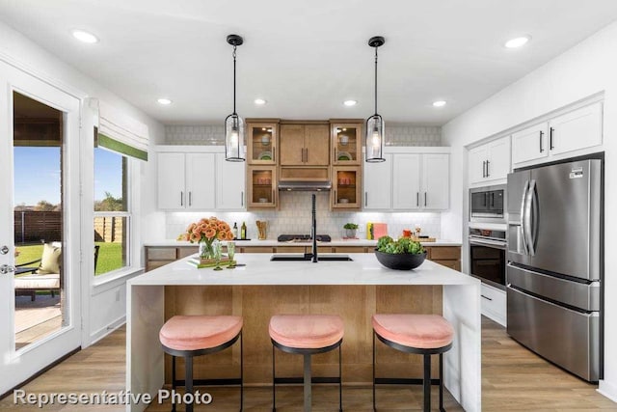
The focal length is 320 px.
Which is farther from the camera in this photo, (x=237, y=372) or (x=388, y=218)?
(x=388, y=218)

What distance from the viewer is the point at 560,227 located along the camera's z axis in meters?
2.63

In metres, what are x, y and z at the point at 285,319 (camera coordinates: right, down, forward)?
(-0.14, 0.68, 1.94)

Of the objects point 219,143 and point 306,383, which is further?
point 219,143

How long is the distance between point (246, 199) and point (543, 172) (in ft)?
11.7

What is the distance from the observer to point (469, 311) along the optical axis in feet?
6.63

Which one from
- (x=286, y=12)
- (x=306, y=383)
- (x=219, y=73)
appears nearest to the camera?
(x=306, y=383)

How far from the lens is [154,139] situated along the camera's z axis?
4.75 metres

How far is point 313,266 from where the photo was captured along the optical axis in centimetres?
233

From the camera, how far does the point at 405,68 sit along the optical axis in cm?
305

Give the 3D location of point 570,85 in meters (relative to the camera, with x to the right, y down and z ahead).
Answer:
(2.12, -0.98, 2.63)

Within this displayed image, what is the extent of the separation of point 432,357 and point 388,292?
576 millimetres

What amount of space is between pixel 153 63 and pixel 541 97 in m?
3.53

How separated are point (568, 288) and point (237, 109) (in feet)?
12.9

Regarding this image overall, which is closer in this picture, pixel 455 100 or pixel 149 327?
pixel 149 327

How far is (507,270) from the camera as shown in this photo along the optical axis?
11.0 ft

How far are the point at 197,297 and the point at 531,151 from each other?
3309 millimetres

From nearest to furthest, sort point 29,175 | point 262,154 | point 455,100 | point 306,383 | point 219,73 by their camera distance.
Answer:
point 306,383
point 29,175
point 219,73
point 455,100
point 262,154

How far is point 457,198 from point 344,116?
6.45 feet

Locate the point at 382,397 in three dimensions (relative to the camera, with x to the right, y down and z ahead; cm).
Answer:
(51, 133, 225)

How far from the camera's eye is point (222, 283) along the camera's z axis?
6.27ft

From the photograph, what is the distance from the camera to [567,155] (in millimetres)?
2730

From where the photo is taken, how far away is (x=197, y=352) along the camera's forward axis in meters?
1.74
